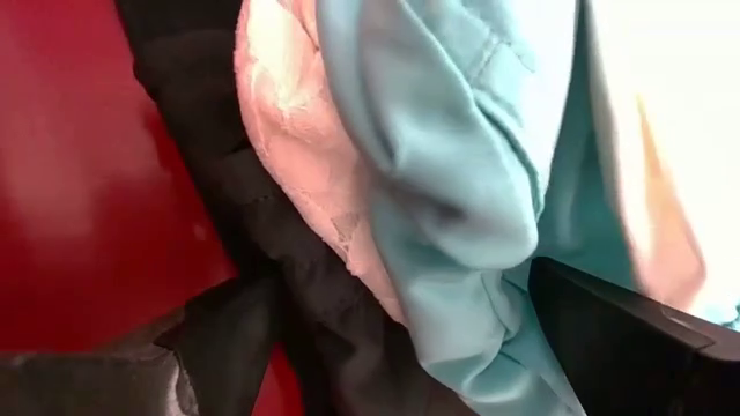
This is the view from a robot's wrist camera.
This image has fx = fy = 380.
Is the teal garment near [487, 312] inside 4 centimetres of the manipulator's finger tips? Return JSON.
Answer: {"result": true}
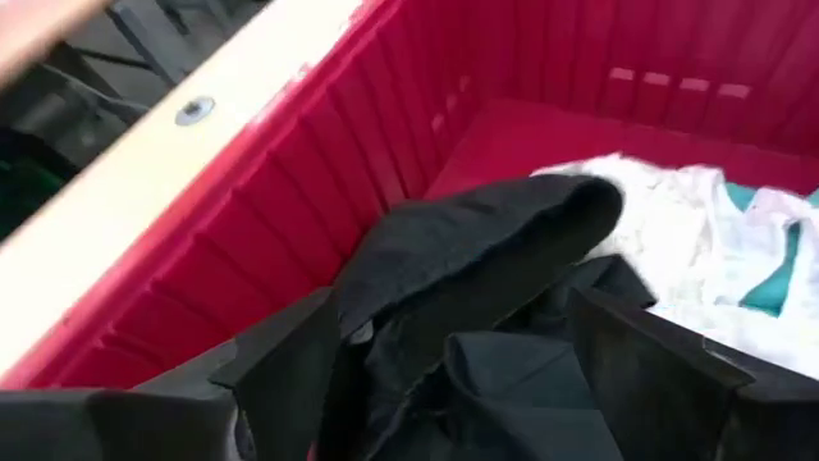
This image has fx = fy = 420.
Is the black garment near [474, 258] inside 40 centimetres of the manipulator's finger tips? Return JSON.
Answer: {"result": true}
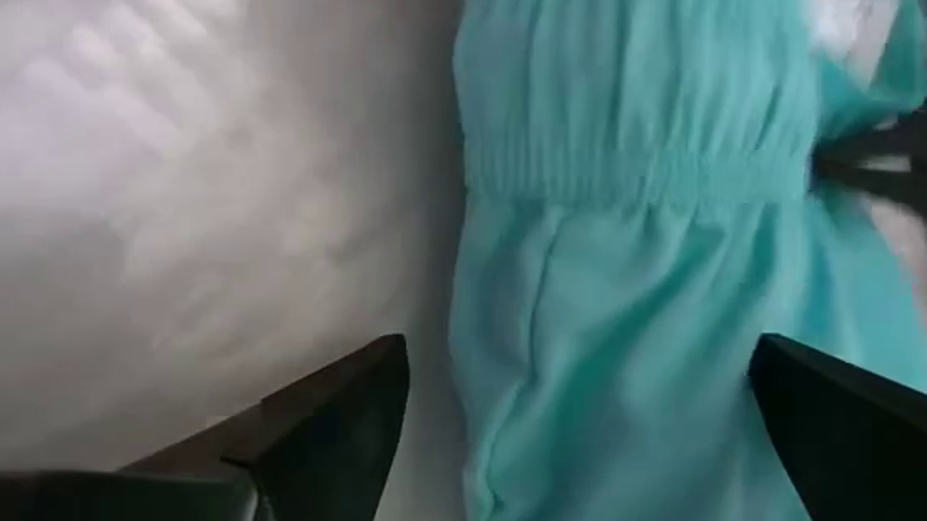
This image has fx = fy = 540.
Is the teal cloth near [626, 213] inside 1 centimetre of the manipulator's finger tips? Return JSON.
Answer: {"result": false}
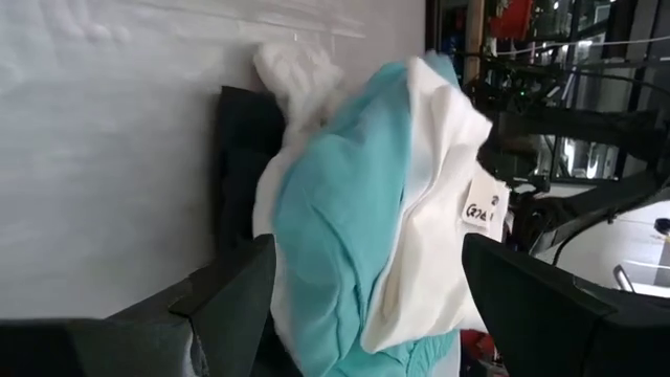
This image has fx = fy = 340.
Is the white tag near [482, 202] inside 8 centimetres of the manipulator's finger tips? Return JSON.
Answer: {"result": false}
